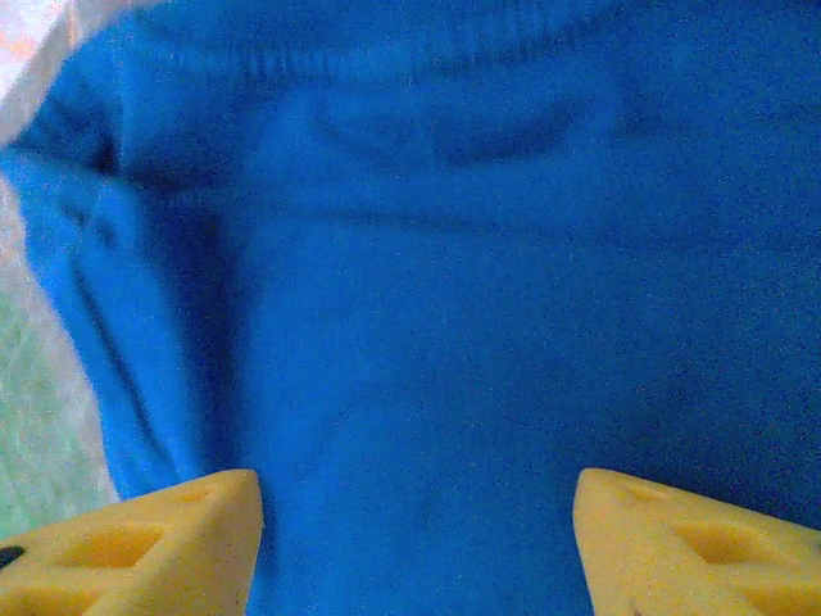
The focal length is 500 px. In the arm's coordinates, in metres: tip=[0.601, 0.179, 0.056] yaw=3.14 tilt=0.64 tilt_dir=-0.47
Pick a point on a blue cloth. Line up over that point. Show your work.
Blue cloth: pixel (417, 262)
Going straight down, the gripper lands at: (480, 440)
Offset right in the picture: about -0.016 m
Offset up in the picture: about 0.041 m
Picture right, in the arm's axes = (cos(yaw), sin(yaw)) = (cos(3.14), sin(3.14)) = (-1.000, 0.002)
Picture up, in the arm's axes = (-sin(yaw), cos(yaw)) = (-0.002, -1.000)
Move = offset right * picture right + offset up * picture up = -0.016 * (-1.000, 0.002) + 0.041 * (-0.002, -1.000) = (0.016, -0.041) m
New position = tip + move = (0.601, 0.179) + (0.016, -0.041) = (0.617, 0.138) m
Length of the move = sqrt(0.016^2 + (-0.041)^2) = 0.044 m
Lined up to begin with (within 0.02 m)? 0.044 >= 0.02, so no
